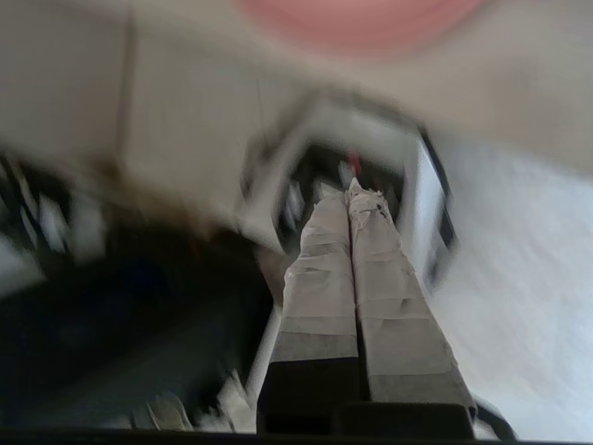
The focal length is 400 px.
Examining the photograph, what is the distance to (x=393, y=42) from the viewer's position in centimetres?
22.6

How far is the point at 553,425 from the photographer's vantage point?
3.872ft

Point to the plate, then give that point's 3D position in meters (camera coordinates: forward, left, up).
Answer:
(359,25), at (0.231, -0.037, 0.115)

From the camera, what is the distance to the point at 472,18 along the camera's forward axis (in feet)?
0.67

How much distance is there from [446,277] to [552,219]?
329mm

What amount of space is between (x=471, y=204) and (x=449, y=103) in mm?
950

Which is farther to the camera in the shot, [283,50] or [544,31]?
[283,50]

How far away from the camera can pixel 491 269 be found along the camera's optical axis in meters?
1.11

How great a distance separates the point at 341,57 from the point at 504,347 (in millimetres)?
1207

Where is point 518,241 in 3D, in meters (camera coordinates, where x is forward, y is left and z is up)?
(1.058, -0.609, -0.053)

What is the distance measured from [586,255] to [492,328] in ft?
1.10

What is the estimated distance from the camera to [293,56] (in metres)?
0.26

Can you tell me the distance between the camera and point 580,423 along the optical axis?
3.736 ft

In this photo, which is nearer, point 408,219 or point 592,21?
point 592,21

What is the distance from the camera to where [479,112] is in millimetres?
216

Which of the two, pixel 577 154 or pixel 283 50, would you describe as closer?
pixel 577 154

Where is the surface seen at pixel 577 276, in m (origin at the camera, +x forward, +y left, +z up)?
(1.019, -0.750, -0.144)

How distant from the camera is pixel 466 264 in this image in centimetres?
114.3
